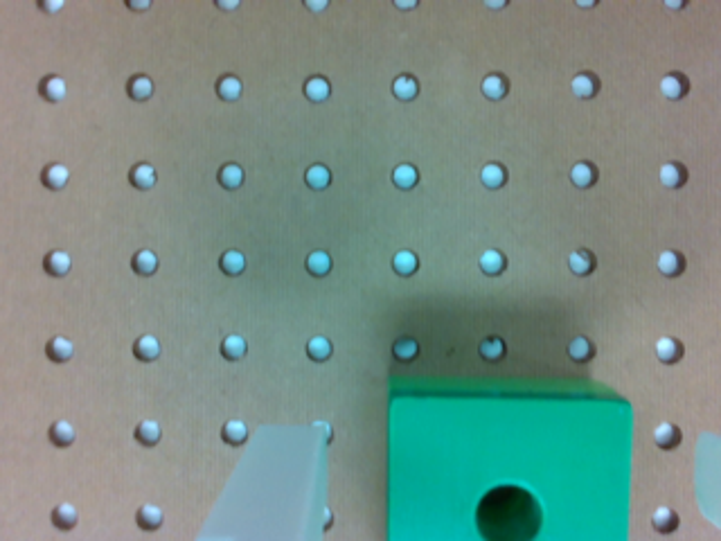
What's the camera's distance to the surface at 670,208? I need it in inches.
7.4 inches
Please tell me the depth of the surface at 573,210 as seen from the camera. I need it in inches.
7.4 inches
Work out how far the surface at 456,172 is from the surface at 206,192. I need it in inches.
2.7 inches
